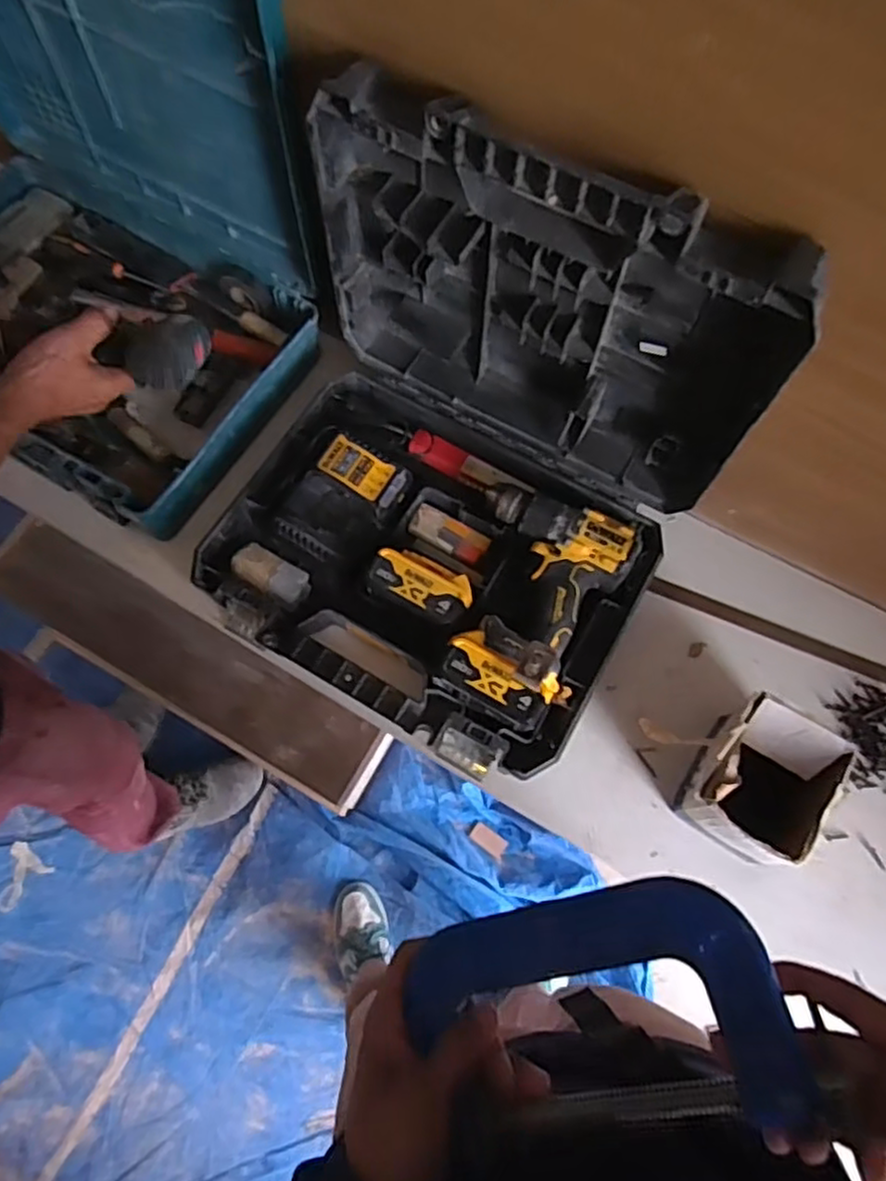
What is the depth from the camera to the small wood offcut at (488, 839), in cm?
138.9
